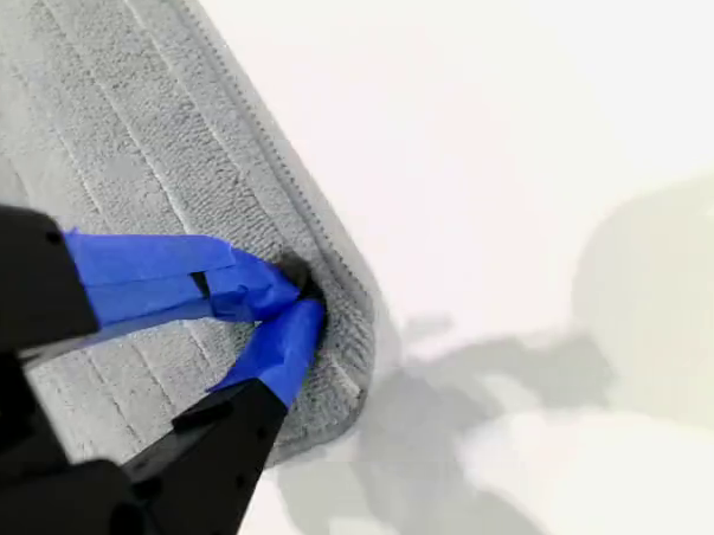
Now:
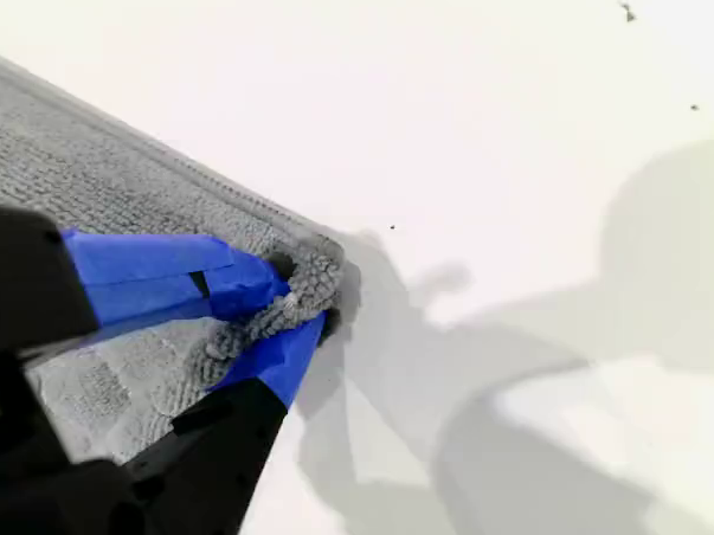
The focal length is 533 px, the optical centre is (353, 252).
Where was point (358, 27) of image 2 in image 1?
out of view
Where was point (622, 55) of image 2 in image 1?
out of view
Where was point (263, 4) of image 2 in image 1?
out of view
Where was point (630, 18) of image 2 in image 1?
out of view
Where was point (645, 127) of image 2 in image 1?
out of view
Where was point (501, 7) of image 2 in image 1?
out of view
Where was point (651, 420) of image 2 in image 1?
out of view
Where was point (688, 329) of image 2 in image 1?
out of view
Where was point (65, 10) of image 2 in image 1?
out of view
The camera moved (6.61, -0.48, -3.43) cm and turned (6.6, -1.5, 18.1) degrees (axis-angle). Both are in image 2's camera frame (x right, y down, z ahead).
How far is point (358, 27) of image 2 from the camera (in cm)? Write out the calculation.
In image 1: out of view, so can't triangulate
Estimated depth ~ 12.6 cm
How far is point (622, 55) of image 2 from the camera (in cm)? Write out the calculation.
In image 1: out of view, so can't triangulate
Estimated depth ~ 10.8 cm
